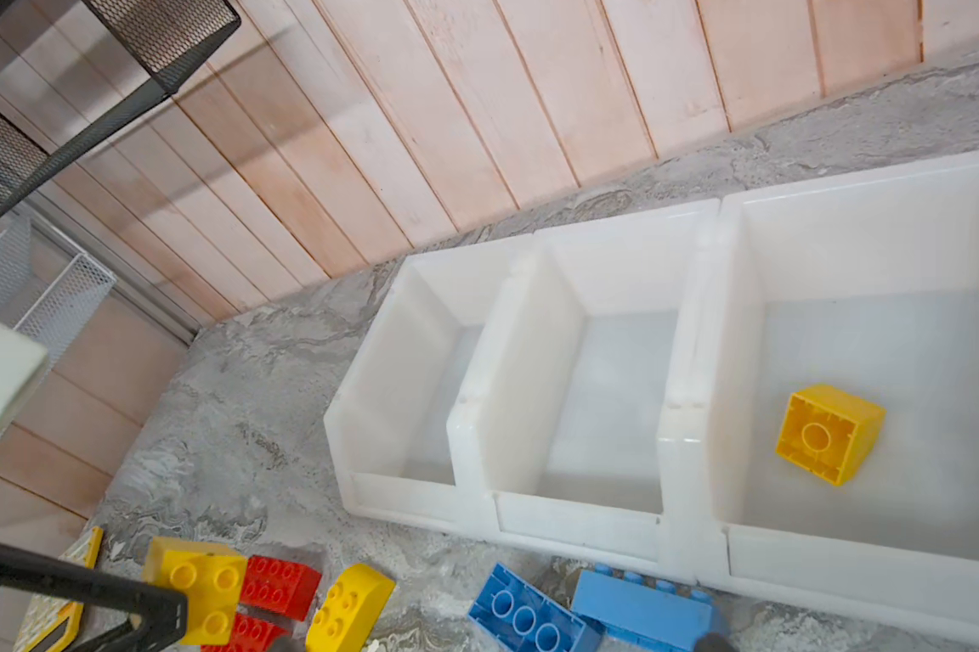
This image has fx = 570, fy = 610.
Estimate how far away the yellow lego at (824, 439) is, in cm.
25.5
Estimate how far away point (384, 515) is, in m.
0.37
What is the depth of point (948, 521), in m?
0.24
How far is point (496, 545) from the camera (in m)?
0.35
